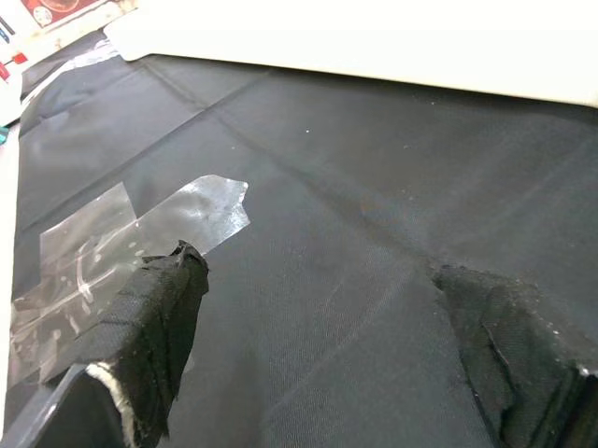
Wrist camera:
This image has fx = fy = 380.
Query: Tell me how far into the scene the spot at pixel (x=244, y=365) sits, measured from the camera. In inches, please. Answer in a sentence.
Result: The spot at pixel (x=244, y=365) is at a depth of 5.3 inches.
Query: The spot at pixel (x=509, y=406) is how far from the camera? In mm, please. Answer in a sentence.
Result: The z-distance from the camera to the spot at pixel (x=509, y=406) is 71 millimeters.
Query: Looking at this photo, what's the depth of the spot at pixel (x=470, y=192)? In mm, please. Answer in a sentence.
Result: The camera sees the spot at pixel (x=470, y=192) at a depth of 152 millimeters.
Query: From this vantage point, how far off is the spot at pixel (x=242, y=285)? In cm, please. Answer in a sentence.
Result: The camera is separated from the spot at pixel (x=242, y=285) by 16.1 centimeters.
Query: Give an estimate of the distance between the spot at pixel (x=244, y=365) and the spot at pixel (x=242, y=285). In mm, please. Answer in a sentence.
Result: Measured in 3D, the distance from the spot at pixel (x=244, y=365) to the spot at pixel (x=242, y=285) is 36 millimeters.
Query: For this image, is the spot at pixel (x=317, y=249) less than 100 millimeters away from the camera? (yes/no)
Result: No
